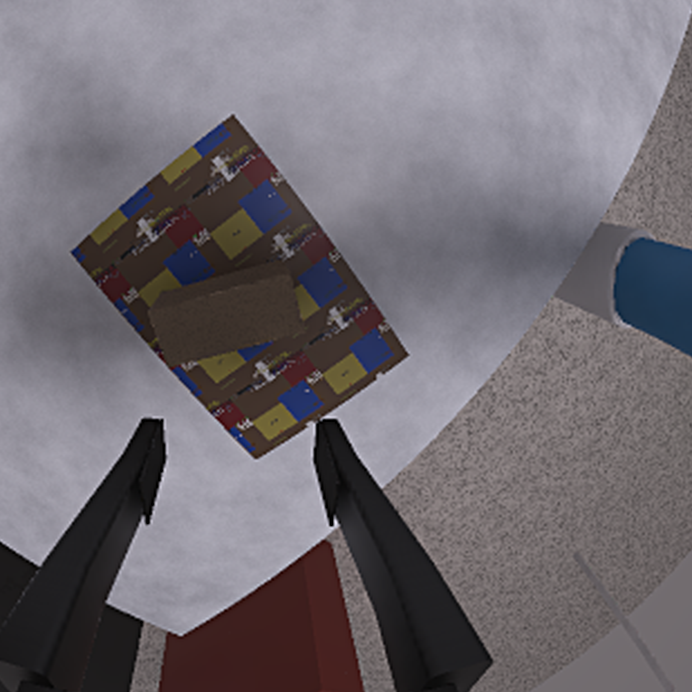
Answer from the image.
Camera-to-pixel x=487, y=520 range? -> 155.6 cm
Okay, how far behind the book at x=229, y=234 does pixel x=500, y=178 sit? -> 4.5 cm
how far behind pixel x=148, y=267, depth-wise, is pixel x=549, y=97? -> 3.8 cm
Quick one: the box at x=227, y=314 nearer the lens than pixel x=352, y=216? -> yes
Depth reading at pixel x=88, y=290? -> 24.4 cm
